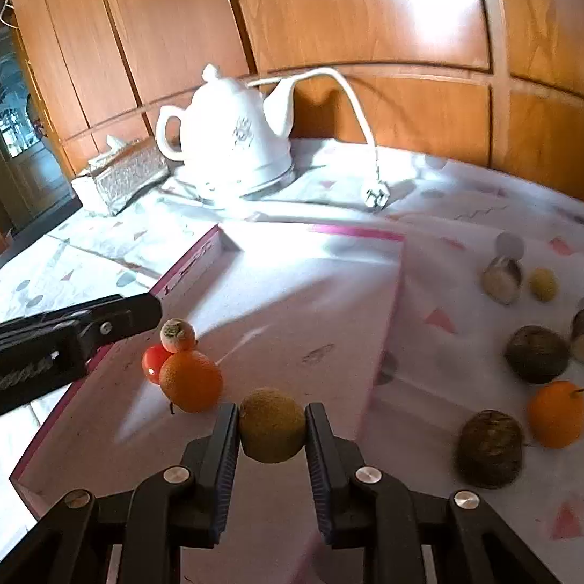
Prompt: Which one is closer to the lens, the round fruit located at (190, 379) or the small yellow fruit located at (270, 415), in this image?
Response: The small yellow fruit

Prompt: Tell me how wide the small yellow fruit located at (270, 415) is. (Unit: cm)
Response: 2.2cm

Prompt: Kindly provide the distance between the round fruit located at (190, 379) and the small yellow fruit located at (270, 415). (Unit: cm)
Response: 8.8cm

